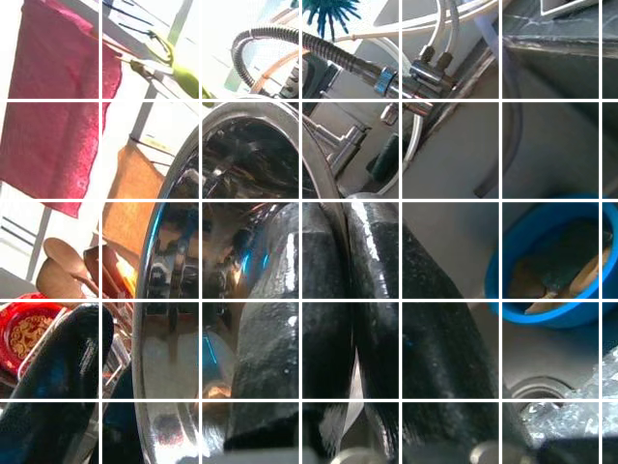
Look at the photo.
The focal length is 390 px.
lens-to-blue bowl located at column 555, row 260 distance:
42cm.
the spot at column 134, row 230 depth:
66cm.
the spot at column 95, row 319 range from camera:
15cm.
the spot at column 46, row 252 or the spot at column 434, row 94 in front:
The spot at column 434, row 94.
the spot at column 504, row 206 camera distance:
47cm.
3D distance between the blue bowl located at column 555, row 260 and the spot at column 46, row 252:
76cm.
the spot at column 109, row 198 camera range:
65cm.
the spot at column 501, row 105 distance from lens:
42cm.
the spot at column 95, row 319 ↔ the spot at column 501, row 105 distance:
44cm.
